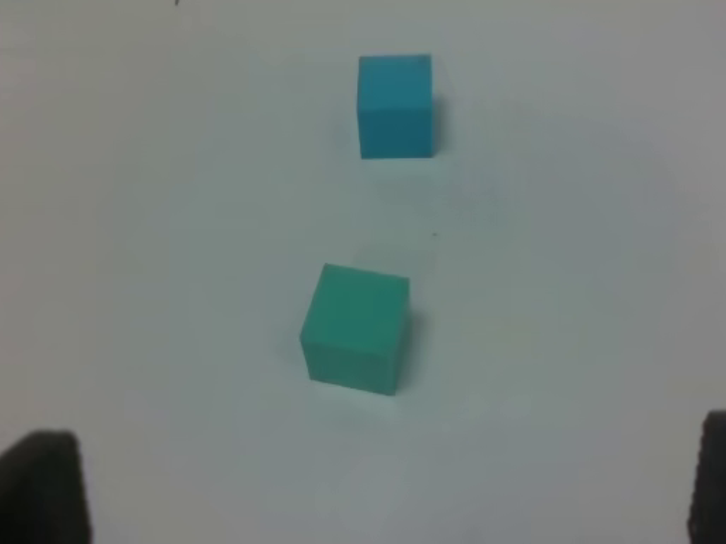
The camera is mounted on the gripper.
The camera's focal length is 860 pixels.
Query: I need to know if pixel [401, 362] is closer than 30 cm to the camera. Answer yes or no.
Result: No
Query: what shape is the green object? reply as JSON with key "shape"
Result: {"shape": "cube"}
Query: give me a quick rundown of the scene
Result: Blue and green blocks sit apart on a plain pale surface, with the blue one farther up the frame. Dark, blurry gripper parts show at the lower left and right edges. Nothing is being held.
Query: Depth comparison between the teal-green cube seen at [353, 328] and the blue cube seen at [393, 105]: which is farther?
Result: blue cube
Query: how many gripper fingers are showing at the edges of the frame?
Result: two
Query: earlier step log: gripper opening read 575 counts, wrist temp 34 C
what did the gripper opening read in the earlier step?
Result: 575 counts
